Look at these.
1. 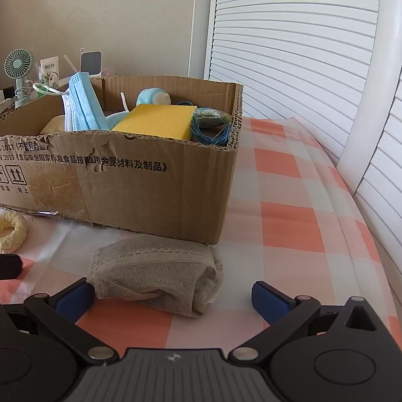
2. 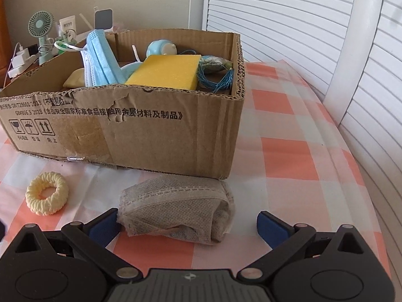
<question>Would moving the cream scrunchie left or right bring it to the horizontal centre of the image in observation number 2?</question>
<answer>Right</answer>
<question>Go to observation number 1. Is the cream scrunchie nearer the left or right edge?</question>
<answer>Left</answer>
